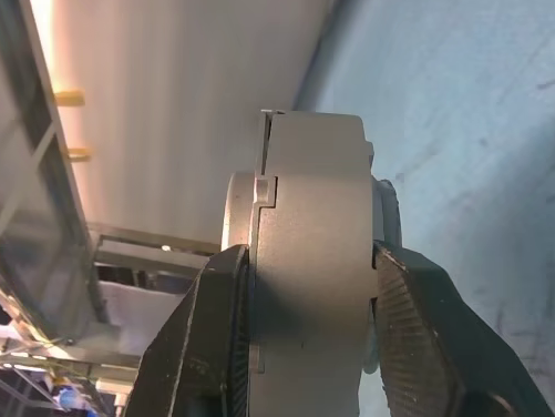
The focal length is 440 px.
Please report the distance between the lens and point (316, 284). Roughly is fine. -> 9 cm.
Measure the straight-line distance from point (232, 219) to the housing seen at (308, 276). Roughly is fine. -> 2 cm.
Work out which of the housing seen at (308, 276) and point (26, 309) is closer to the camera. -> The housing seen at (308, 276).
What is the distance between the camera and point (487, 139)? Roughly is fine. -> 21 cm.
how far away is point (216, 299) from the camera in this shot
Roughly is fine. -> 7 cm.
I'd like the distance from the camera to point (275, 115). Roughly is fine. -> 11 cm.
What distance is point (232, 244) from the camera at? Roughly is fine. -> 10 cm.
What's the straight distance from point (216, 299) over to point (275, 115)? Roughly is fine. -> 5 cm.
